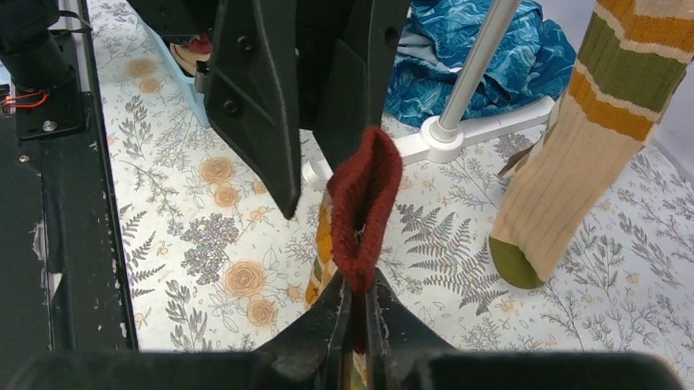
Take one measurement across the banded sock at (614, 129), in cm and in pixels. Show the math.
Real size: about 6.5 cm
Edge pixels: (561, 104), (643, 144)
Size in the image = sqrt((643 - 561)^2 + (144 - 104)^2) = 91 px
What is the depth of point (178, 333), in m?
0.41
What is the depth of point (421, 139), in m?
0.55
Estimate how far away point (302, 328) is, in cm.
9.2
